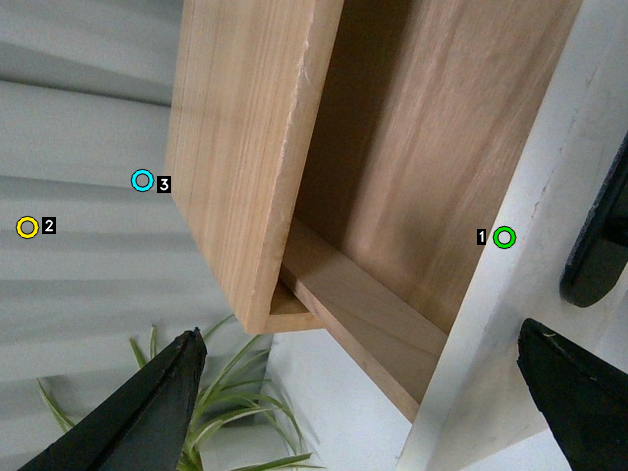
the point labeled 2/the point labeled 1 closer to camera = The point labeled 1.
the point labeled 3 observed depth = 0.42 m.
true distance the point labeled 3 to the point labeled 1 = 0.41 m.
